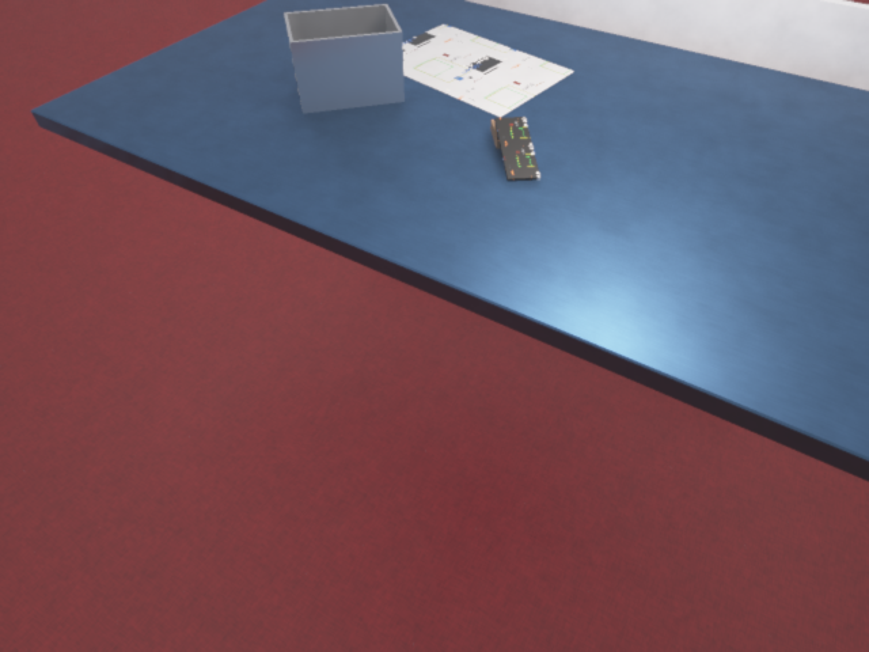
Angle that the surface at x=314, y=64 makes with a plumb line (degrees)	0
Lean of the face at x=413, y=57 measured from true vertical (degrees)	90
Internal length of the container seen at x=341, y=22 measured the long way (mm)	151
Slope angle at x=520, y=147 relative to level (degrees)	10
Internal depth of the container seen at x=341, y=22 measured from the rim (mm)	100
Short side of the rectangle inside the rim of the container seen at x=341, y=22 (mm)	101
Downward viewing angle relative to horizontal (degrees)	49
